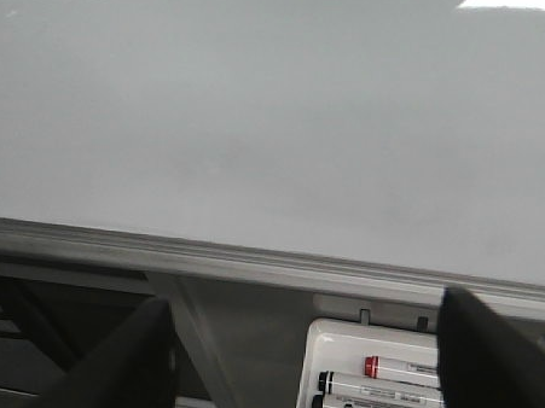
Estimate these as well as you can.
Q: What's the straight distance from the spot at pixel column 115, row 62 over to the spot at pixel column 527, row 268, in centimetres? A rough figure will do.
A: 22 cm
Q: How far is the spot at pixel column 57, row 19 from me, looking through this camera, in centimetres? A rough figure will do.
A: 29 cm
Q: If you measured straight from the spot at pixel column 57, row 19 to the spot at pixel column 254, row 77 with a ruler, what would you get, in centimetres? A rough figure will do.
A: 10 cm
Q: What distance separates the spot at pixel column 312, row 324 from the camera, in centimetres? A rough figure will do.
A: 42 cm
Q: Please give distance of the spot at pixel column 312, row 324 from the spot at pixel column 439, row 158. Measure in centimetres. A rough figure will do.
A: 19 cm
